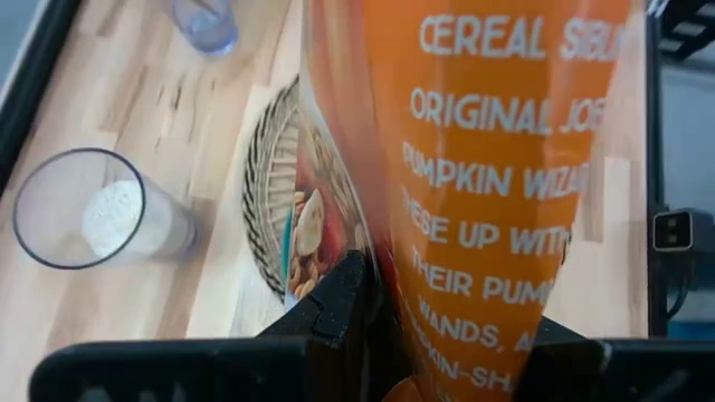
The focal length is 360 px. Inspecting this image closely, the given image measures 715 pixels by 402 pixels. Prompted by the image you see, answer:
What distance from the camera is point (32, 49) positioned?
406 millimetres

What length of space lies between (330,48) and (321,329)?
2.93 inches

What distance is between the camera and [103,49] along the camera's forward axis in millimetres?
429

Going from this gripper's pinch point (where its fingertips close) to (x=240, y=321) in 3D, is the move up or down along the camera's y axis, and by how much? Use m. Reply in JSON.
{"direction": "down", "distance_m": 0.102}

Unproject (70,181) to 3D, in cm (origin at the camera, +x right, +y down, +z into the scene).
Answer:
(-21.7, -1.7, 26.8)

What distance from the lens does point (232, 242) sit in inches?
15.46

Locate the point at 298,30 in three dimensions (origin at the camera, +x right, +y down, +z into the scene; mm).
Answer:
(-78, -220, 454)

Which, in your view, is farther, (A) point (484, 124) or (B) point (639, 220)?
(B) point (639, 220)

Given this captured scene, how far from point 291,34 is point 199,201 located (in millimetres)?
236

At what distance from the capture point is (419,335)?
6.5 cm

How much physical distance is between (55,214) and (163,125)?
180 mm

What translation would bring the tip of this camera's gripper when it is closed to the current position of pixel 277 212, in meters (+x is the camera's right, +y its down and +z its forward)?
(-0.102, -0.010, 0.289)

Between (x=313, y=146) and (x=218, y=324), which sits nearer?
(x=313, y=146)

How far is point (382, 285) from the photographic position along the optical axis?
0.295 ft

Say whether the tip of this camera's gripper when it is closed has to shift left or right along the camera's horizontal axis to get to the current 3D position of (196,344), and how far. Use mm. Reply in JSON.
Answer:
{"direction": "left", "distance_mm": 26}

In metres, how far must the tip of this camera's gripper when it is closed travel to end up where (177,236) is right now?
0.275

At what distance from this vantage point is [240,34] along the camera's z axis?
448 mm

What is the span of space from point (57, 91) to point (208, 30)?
7.52 inches

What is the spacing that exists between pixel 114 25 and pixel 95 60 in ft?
0.170

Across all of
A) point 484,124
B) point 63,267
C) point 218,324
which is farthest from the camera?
point 218,324

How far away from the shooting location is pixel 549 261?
0.049 meters

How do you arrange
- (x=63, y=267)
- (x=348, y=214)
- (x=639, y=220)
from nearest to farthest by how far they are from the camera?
(x=348, y=214)
(x=63, y=267)
(x=639, y=220)

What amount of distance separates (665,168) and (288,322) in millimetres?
561

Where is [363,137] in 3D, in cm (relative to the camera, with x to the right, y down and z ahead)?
(0.1, -1.7, 9.0)

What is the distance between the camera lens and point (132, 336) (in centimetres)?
36.6

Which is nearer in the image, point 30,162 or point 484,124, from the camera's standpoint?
point 484,124

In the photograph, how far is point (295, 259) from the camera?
142 mm
